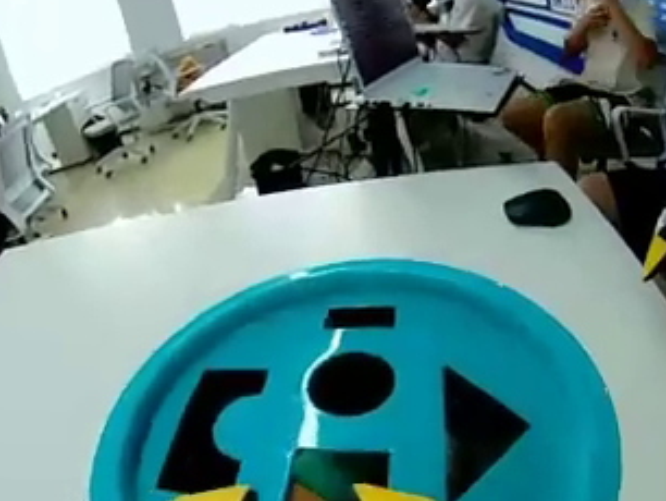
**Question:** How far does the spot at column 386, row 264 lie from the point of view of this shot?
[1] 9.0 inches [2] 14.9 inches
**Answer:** [1] 9.0 inches

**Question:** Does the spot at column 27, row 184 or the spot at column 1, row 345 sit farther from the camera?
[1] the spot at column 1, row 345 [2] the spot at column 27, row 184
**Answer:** [2] the spot at column 27, row 184

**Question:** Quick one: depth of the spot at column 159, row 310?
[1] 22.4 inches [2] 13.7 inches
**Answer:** [1] 22.4 inches

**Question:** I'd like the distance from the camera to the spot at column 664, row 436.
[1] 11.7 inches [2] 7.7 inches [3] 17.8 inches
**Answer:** [1] 11.7 inches

